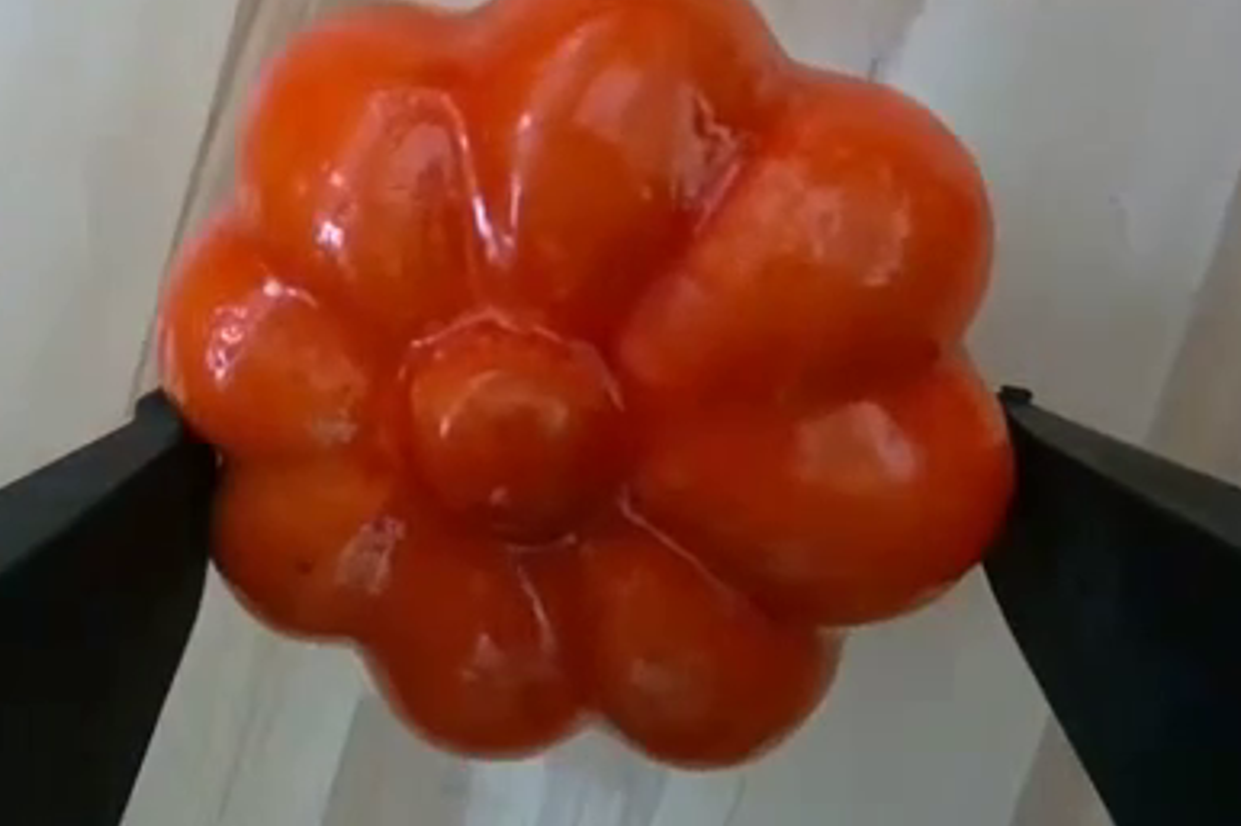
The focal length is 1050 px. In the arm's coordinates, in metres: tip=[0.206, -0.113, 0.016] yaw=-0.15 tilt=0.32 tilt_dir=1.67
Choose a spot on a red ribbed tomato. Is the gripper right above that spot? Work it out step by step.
Red ribbed tomato: at (586, 345)
Where the gripper would land: (597, 443)
Error right in the picture ≈ -0.001 m
Error up in the picture ≈ 0.013 m
Picture right, in the arm's axes = (cos(yaw), sin(yaw)) = (cos(-0.15), sin(-0.15)) = (0.989, -0.149)
Picture up, in the arm's axes = (-sin(yaw), cos(yaw)) = (0.149, 0.989)
Move = error right · picture right + error up · picture up = -0.001 · (0.989, -0.149) + 0.013 · (0.149, 0.989) = (0.001, 0.013) m
New position = tip + move = (0.206, -0.113) + (0.001, 0.013) = (0.207, -0.100) m
Length of the move = √(0.001² + 0.013²) = 0.013 m
Lined up (within 0.02 m)? 0.013 < 0.02, so yes
